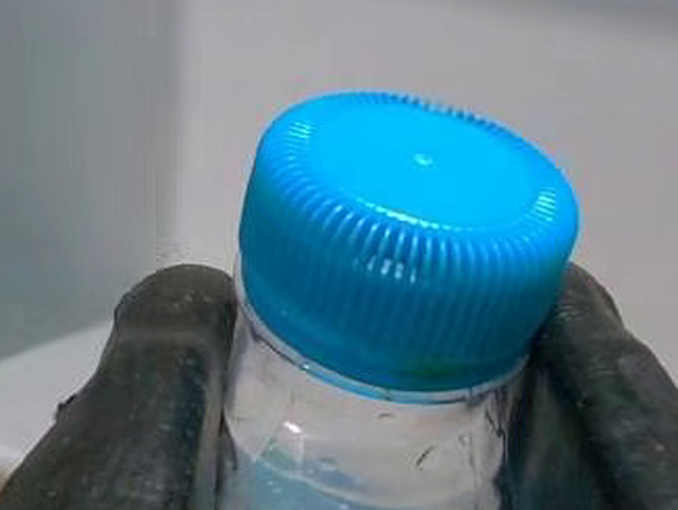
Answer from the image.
Query: How far away does the blue cap near (x=410, y=242) sit from the point where this was shot?
A: 0.031 m B: 0.069 m
Result: B
Query: Which sits in front relative to the camera, the spot at (x=437, y=365) or the spot at (x=177, y=161)?
A: the spot at (x=437, y=365) B: the spot at (x=177, y=161)
Result: A
Query: Along the viewing direction, how far away is the spot at (x=489, y=325)?
A: 0.016 m B: 0.007 m C: 0.034 m D: 0.073 m
Result: D
Query: Estimate depth: the spot at (x=460, y=115).
A: 0.051 m B: 0.088 m
Result: B
